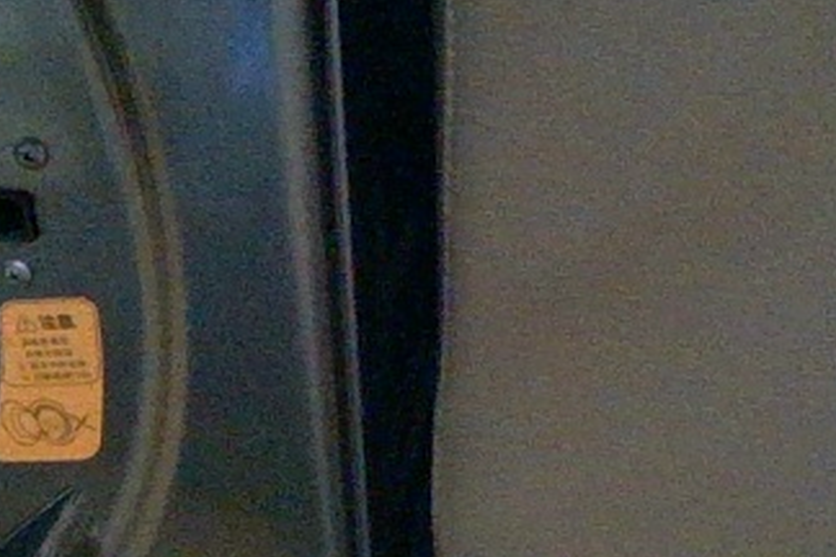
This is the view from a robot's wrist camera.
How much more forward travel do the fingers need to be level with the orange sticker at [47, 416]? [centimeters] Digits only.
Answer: 15.5
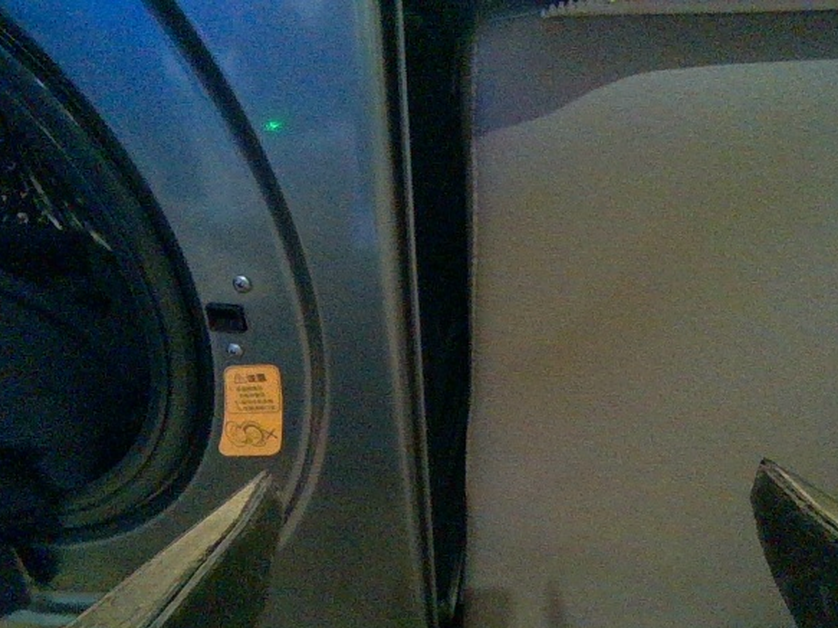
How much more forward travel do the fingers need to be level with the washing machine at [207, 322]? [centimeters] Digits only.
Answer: 15.7
